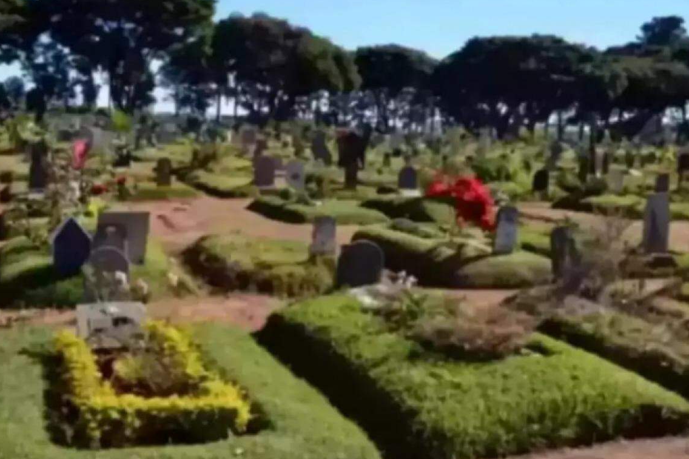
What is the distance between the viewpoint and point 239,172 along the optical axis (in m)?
28.7

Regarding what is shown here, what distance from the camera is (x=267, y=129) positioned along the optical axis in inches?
1944

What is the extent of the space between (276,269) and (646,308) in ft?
13.9

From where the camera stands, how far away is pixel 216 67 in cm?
6664

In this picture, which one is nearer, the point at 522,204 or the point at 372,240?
the point at 372,240

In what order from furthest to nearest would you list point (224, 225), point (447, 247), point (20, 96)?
1. point (20, 96)
2. point (224, 225)
3. point (447, 247)

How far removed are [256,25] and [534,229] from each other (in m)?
47.6

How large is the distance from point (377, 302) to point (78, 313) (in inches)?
95.9

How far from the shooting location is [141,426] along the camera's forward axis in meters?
7.46

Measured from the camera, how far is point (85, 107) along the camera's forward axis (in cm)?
6322

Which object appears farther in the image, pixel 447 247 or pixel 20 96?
pixel 20 96

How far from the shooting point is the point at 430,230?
17.7 meters

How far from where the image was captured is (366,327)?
383 inches

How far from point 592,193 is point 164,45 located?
41.0m

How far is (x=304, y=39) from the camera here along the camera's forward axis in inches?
2569

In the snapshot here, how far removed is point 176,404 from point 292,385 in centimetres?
140

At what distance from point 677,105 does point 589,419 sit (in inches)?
2582

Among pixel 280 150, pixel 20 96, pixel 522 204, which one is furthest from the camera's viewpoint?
pixel 20 96

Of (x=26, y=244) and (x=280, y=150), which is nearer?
(x=26, y=244)

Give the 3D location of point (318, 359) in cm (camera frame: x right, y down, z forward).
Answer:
(-19, 95, 941)

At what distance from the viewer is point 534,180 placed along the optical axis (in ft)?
88.4

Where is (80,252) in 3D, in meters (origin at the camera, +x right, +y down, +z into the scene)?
(-2.63, 0.23, 12.87)

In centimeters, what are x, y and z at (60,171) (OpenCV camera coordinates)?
(-358, -73, 1627)
